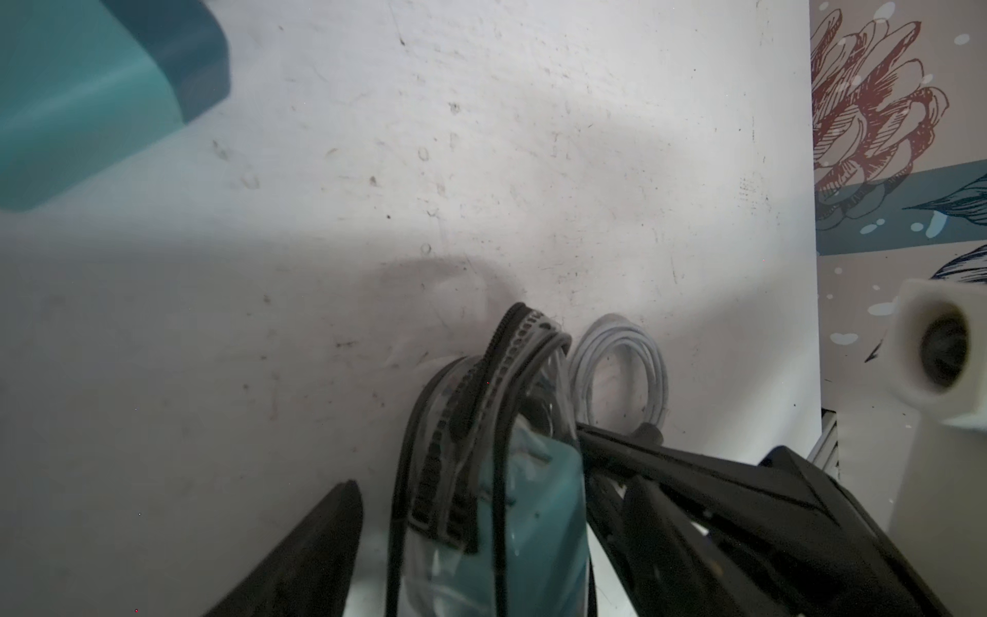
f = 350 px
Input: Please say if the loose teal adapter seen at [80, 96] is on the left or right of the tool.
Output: left
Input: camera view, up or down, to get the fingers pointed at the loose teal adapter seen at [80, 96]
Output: up
